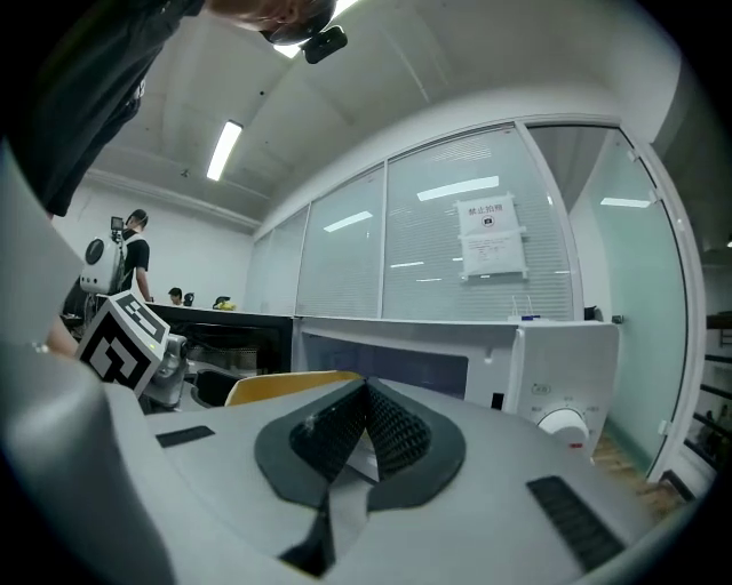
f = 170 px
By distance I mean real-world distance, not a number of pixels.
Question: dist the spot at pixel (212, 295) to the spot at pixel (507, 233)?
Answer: around 400 centimeters

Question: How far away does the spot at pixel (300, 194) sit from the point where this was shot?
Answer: around 214 centimeters

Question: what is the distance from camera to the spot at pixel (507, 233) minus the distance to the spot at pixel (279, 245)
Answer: around -154 centimeters

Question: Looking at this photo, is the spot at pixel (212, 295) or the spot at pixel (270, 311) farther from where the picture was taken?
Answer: the spot at pixel (212, 295)

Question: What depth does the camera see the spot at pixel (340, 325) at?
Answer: around 24 centimeters

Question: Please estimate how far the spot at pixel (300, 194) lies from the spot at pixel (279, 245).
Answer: around 77 centimeters

